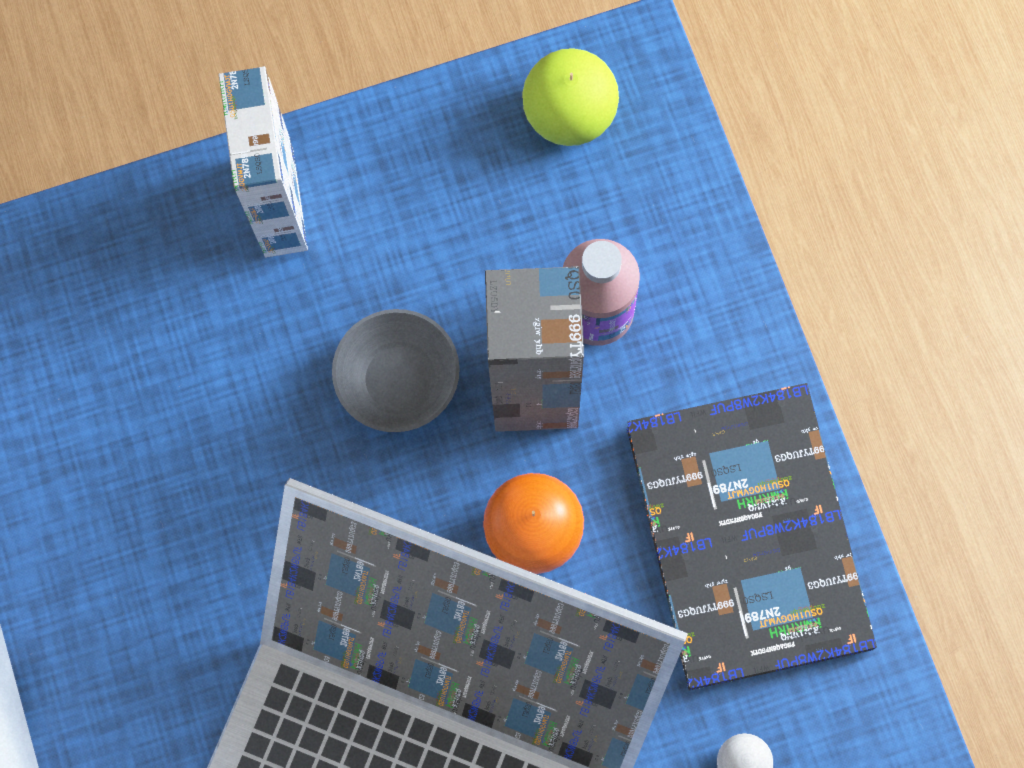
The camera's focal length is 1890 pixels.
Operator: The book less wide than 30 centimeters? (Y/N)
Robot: Y.
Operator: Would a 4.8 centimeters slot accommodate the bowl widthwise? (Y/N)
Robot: N.
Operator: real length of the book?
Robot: ~22 centimeters.
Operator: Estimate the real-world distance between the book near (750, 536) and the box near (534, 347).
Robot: ~28 centimeters.
